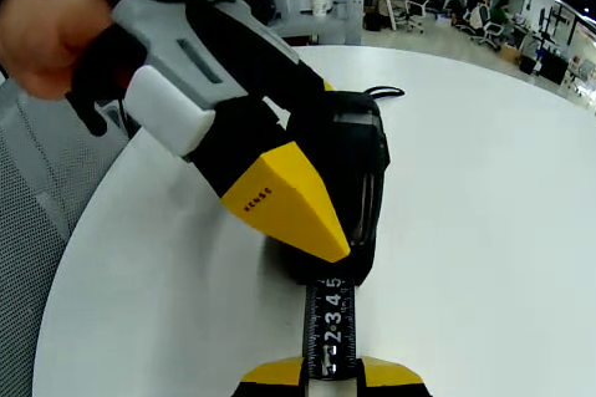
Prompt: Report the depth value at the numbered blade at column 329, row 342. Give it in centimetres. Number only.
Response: 11.2

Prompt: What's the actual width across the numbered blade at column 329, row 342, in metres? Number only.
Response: 0.023

